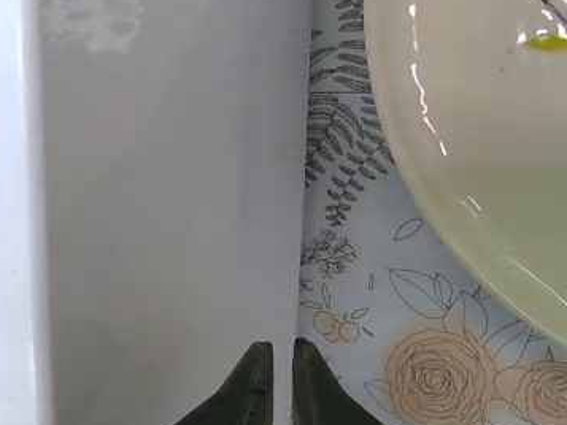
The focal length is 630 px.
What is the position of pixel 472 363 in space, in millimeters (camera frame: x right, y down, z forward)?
(68, 55, 220)

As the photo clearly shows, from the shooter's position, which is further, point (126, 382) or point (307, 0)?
point (307, 0)

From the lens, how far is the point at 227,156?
0.15m

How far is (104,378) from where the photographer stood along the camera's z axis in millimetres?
98

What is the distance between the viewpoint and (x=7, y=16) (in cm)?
7.7

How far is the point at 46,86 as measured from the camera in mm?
81

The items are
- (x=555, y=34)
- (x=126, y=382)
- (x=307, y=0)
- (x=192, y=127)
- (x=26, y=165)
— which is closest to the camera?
(x=26, y=165)

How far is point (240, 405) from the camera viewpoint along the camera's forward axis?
0.343 ft

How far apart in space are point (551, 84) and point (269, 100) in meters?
0.07

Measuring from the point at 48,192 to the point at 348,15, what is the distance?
170mm

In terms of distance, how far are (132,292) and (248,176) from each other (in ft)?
0.21

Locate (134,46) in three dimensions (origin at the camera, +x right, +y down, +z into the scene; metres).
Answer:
(-0.024, -0.026, 0.103)

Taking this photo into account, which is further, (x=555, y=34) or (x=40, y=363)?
(x=555, y=34)

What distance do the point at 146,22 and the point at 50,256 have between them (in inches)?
1.77

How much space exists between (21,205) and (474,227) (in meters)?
0.13

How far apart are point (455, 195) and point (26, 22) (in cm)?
12.9

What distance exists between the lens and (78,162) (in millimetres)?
89

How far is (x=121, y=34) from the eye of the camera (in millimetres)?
99

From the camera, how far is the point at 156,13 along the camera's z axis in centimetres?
11.1

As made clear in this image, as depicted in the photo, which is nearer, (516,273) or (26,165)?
(26,165)

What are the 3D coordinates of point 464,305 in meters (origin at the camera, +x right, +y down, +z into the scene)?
(0.065, 0.033, 0.220)

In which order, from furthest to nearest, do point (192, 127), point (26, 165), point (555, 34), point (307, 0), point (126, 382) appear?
point (307, 0) > point (555, 34) > point (192, 127) > point (126, 382) > point (26, 165)

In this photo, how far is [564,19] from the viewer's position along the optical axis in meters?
0.16
